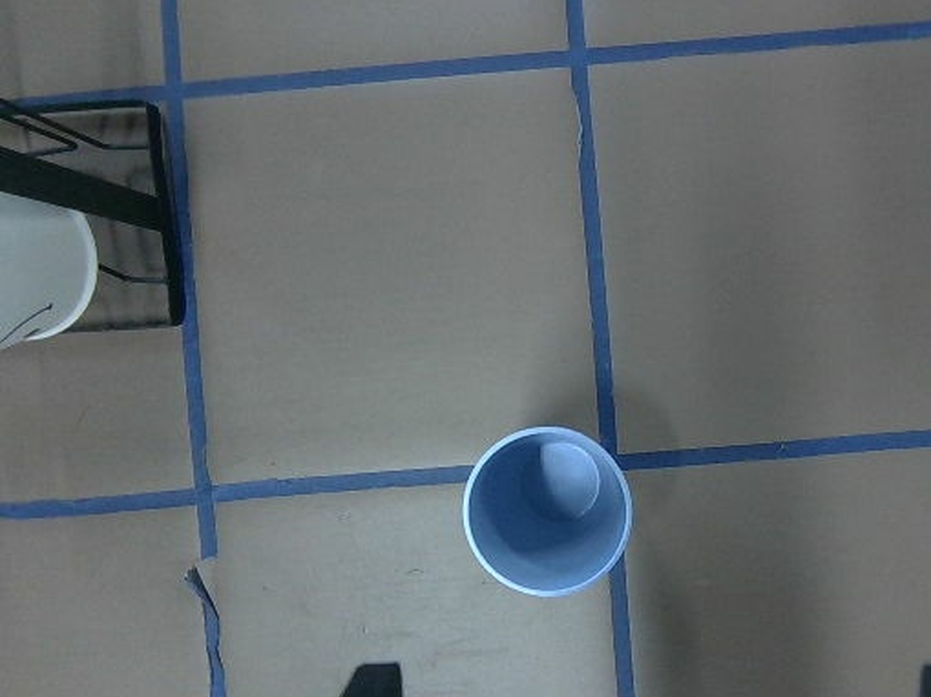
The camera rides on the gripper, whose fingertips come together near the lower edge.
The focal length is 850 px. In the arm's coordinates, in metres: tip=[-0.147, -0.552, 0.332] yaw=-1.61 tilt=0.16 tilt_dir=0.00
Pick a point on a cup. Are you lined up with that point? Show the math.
Cup: at (544, 500)
Going straight down, the gripper lands at: (624, 523)
Offset right in the picture ≈ -0.044 m
Offset up in the picture ≈ 0.003 m
Picture right, in the arm's axes = (cos(yaw), sin(yaw)) = (cos(-1.61), sin(-1.61)) = (-0.039, -0.999)
Picture up, in the arm's axes = (-sin(yaw), cos(yaw)) = (0.999, -0.039)
Move = offset right × picture right + offset up × picture up = -0.044 × (-0.039, -0.999) + 0.003 × (0.999, -0.039) = (0.005, 0.044) m
Goal = tip + move = (-0.147, -0.552) + (0.005, 0.044) = (-0.142, -0.508) m
Distance to move = √(0.005² + 0.044²) = 0.044 m
Lined up (within 0.02 m)? 0.044 ≥ 0.02, so no
